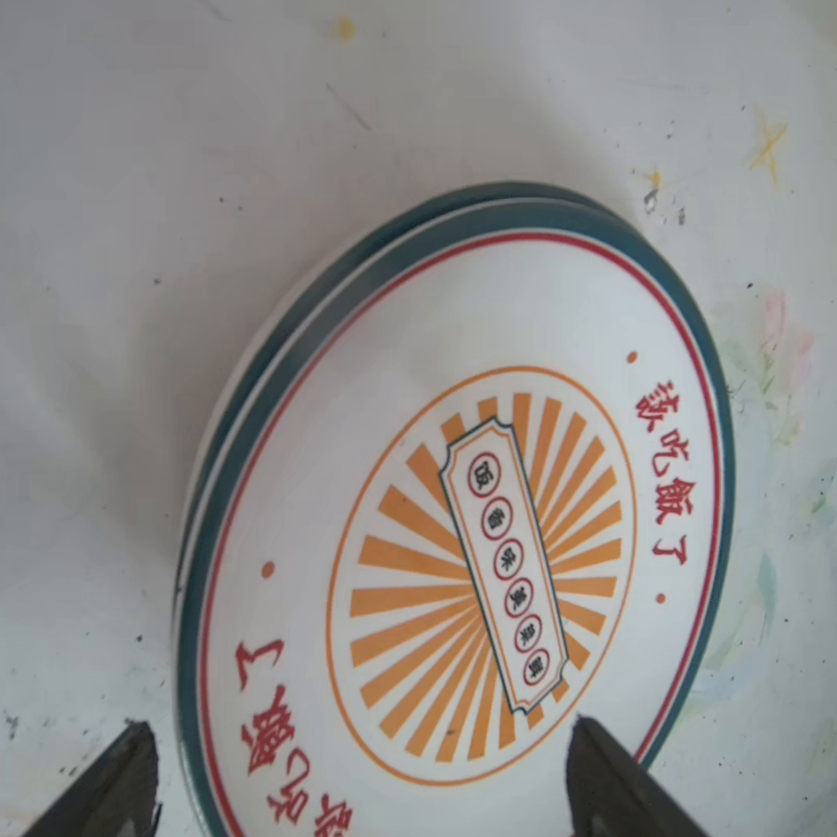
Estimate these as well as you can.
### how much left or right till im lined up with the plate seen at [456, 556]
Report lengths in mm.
25 millimeters right

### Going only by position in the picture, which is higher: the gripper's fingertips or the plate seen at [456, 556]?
the plate seen at [456, 556]

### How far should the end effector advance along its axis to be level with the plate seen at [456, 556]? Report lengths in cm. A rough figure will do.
approx. 5 centimeters

